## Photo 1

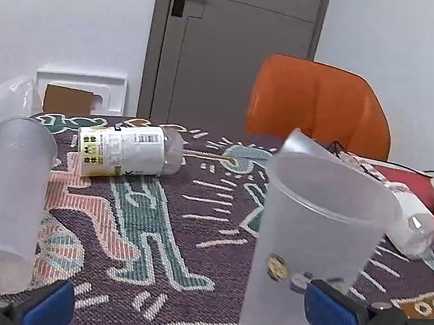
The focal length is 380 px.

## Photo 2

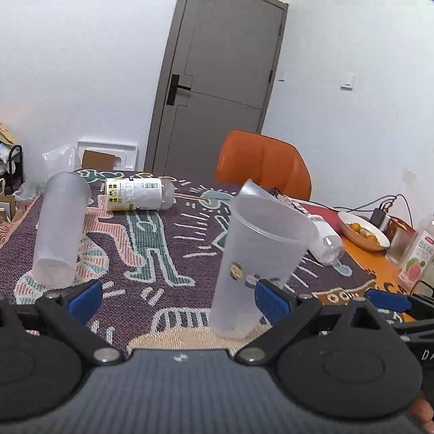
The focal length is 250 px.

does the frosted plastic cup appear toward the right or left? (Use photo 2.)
left
